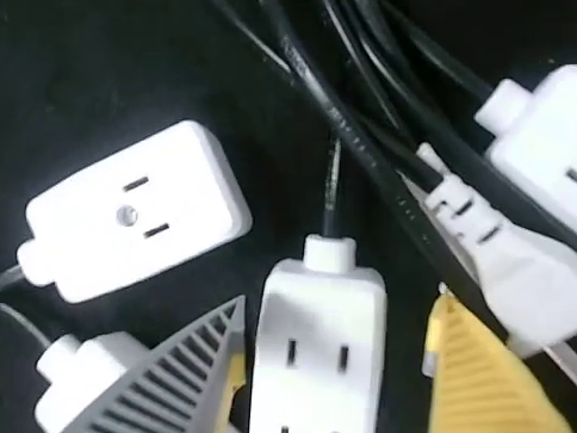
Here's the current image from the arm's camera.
distance point (278, 420) and point (234, 290)
Give it in centimetres. Roughly is fine. Leave out the unit. Answer: 4
distance the sockets at (312, 379) and point (25, 70)
Give it in centimetres. Roughly is fine. Leave out the unit. Answer: 11
distance point (301, 181) and point (111, 97)
Give it in centimetres. Roughly is fine. Leave out the unit. Answer: 6
